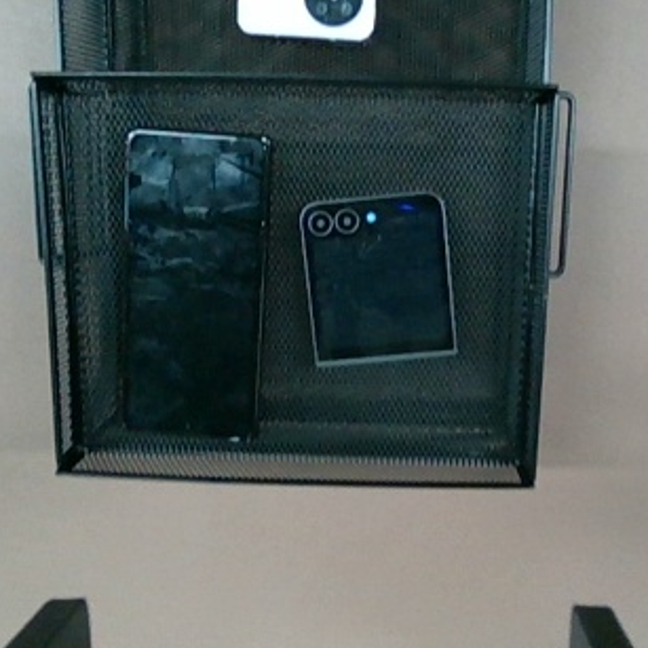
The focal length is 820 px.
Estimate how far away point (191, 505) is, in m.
0.582
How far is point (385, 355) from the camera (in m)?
0.413
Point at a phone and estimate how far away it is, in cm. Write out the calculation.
Pixel: (197, 207)
Opposite edges: (185, 433), (199, 134)
Span in the image = √((199 - 185)² + (433 - 134)²) = 299 px
True span ≈ 15.5 cm
Depth = focal length × true span / span in the image = 820 × 15.5 / 299 = 42.5 cm
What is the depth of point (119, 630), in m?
0.602
